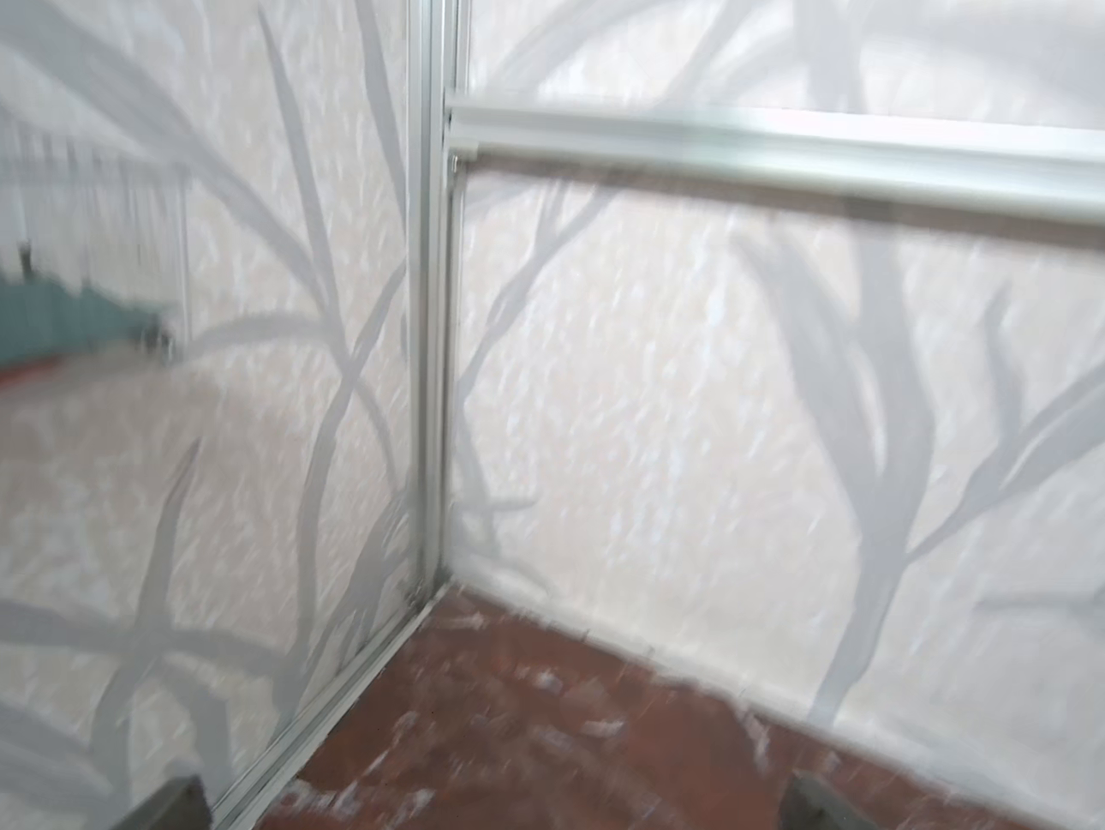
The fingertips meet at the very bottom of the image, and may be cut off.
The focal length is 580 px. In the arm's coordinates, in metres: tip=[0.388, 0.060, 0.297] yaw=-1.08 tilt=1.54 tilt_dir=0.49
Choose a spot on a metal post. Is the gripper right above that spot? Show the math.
Metal post: at (432, 327)
Spot straight below the gripper: below the picture
Gap right in the picture ~ -0.046 m
Gap up in the picture ~ 0.441 m
Picture right, in the arm's axes = (cos(yaw), sin(yaw)) = (cos(-1.08), sin(-1.08)) = (0.471, -0.882)
Picture up, in the arm's axes = (-sin(yaw), cos(yaw)) = (0.882, 0.471)
Move = gap right * picture right + gap up * picture up = -0.046 * (0.471, -0.882) + 0.441 * (0.882, 0.471) = (0.367, 0.248) m
Goal = tip + move = (0.388, 0.060) + (0.367, 0.248) = (0.755, 0.308) m
Length of the move = sqrt(0.367**2 + 0.248**2) = 0.443 m
Lined up (within 0.02 m)? 0.443 >= 0.02, so no
